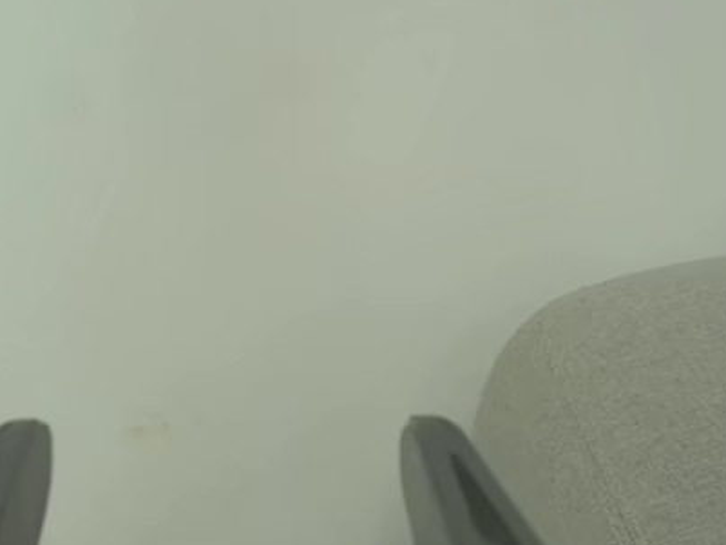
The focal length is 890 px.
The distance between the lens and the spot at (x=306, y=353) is 62.9 centimeters.
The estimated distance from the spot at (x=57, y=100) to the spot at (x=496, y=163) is 27.6 centimeters.
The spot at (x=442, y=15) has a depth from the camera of 54.7 centimeters.
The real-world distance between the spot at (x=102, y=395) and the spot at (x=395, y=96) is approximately 29.7 centimeters.
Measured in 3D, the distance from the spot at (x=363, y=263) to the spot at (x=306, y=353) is 7.8 centimeters.
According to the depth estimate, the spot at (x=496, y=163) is 57.8 centimeters from the camera.
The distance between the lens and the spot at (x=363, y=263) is 60.4 centimeters.
